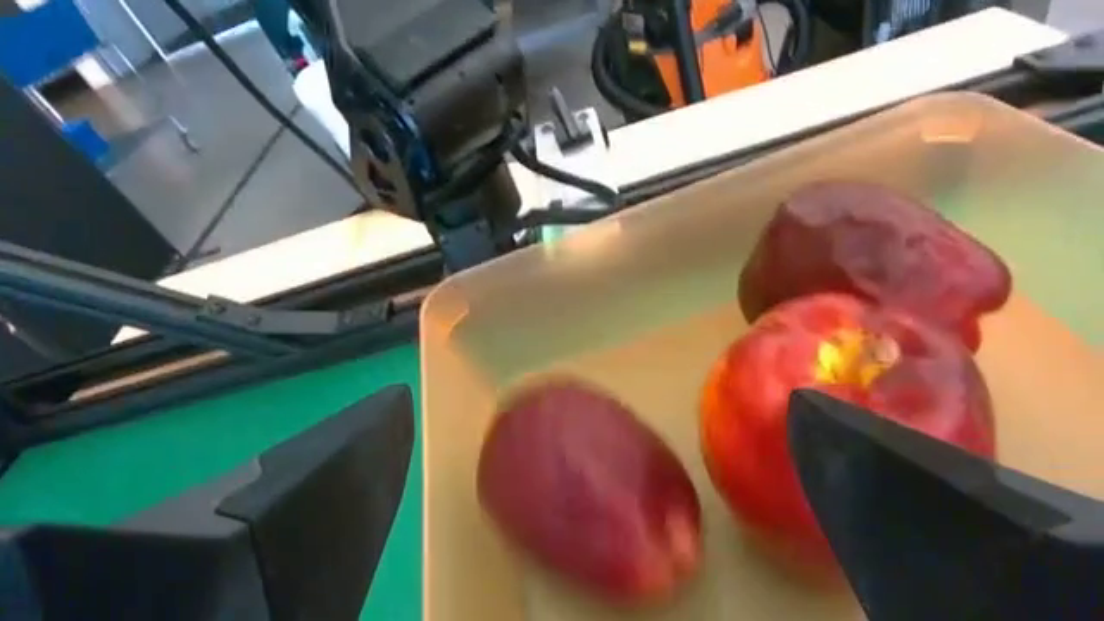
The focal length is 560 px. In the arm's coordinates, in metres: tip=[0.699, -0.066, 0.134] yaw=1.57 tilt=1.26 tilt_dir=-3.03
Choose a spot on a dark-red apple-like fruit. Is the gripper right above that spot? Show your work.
Dark-red apple-like fruit: at (589, 497)
Where the gripper would land: (668, 547)
Gap right in the image ≈ -0.018 m
Gap up in the image ≈ 0.012 m
Image right, in the arm's axes = (cos(yaw), sin(yaw)) = (cos(1.57), sin(1.57)) = (0.001, 1.000)
Image up, in the arm's axes = (-sin(yaw), cos(yaw)) = (-1.000, 0.001)
Move = gap right × image right + gap up × image up = -0.018 × (0.001, 1.000) + 0.012 × (-1.000, 0.001) = (-0.012, -0.018) m
Goal = tip + move = (0.699, -0.066) + (-0.012, -0.018) = (0.687, -0.084) m
Length of the move = √((-0.012)² + (-0.018)²) = 0.022 m
Lined up (within 0.02 m)? 0.022 ≥ 0.02, so no
